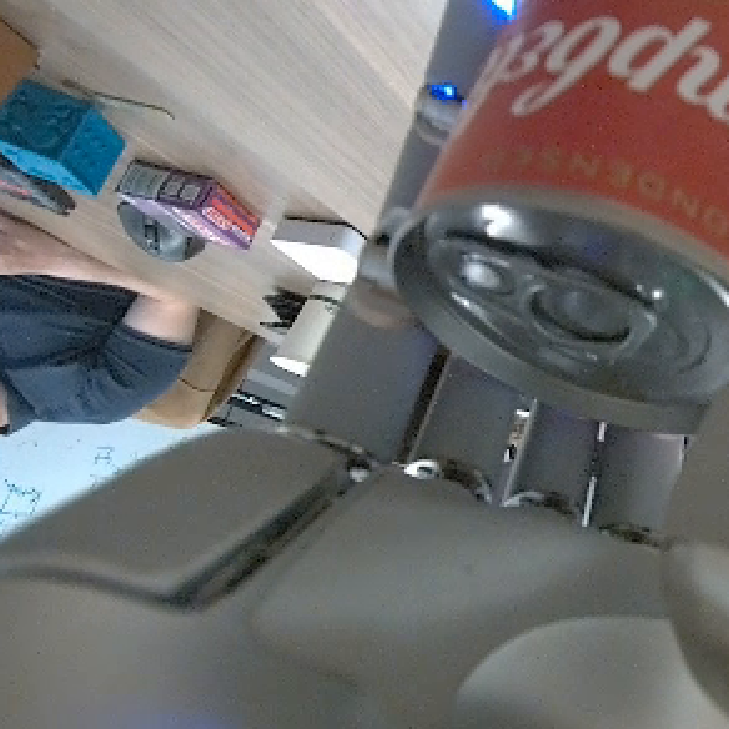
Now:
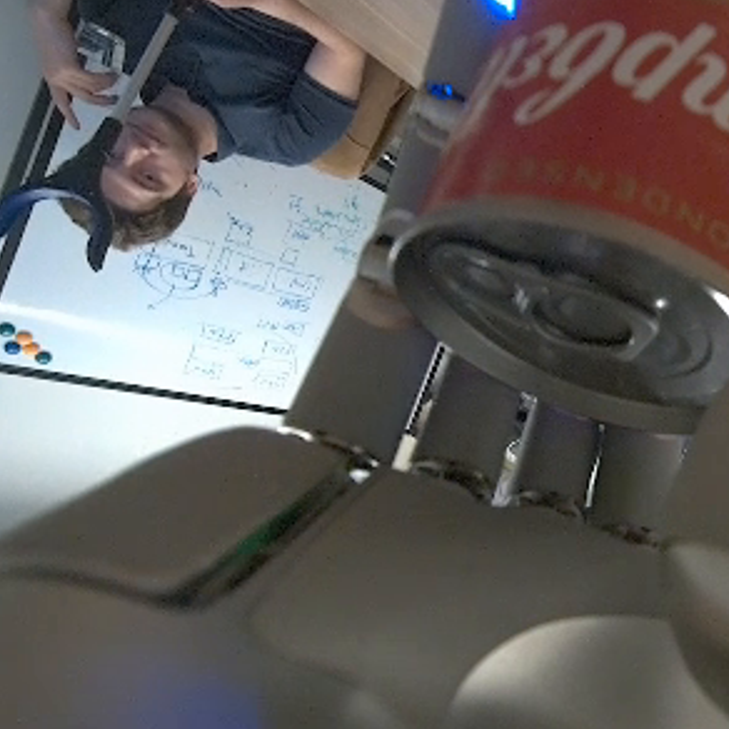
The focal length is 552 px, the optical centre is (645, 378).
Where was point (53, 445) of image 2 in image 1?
out of view
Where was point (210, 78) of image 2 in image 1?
[2, 344]
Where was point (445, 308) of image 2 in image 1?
on the gripper
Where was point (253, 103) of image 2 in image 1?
[52, 363]
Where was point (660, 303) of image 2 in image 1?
moved
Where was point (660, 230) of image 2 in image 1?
moved
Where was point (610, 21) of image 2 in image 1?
moved
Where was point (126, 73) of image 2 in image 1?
out of view
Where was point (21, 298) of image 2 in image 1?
out of view
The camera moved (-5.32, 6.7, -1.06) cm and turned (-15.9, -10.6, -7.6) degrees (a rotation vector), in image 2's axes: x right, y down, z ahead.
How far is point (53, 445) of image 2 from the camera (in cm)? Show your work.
Match in image 1: out of view, so can't triangulate
Depth ≈ 155.8 cm
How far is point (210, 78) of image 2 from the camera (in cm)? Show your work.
Match in image 1: (2, 344)
Lens distortion: small, but non-square pixels can throw off triangulation
Depth ≈ 110.7 cm
